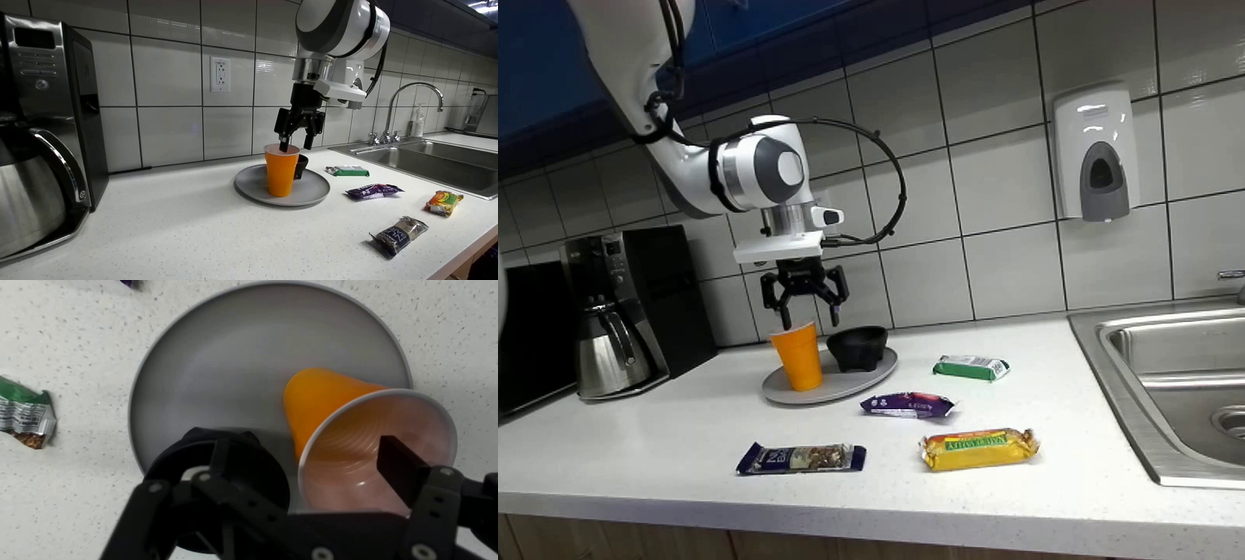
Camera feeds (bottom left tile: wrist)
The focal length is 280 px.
Looking at the point at (265,345) and the point at (141,471), the one further back is the point at (141,471).
From the viewpoint of this photo, the grey plate @ (233,357) is 0.249 m away.
The estimated distance from the grey plate @ (233,357) to the point at (141,471) is 0.153 m.
Of the point at (185,400) and the point at (344,523), the one with the larger depth is the point at (185,400).
A straight line from the point at (344,523) to the point at (185,400) would be 0.202 m long.
Straight-line distance, the point at (261,388) to the point at (254,325): 0.057 m.
The estimated distance from the point at (265,345) to the point at (224,361) is 0.040 m.
In camera coordinates, the point at (261,388) has a depth of 0.263 m.
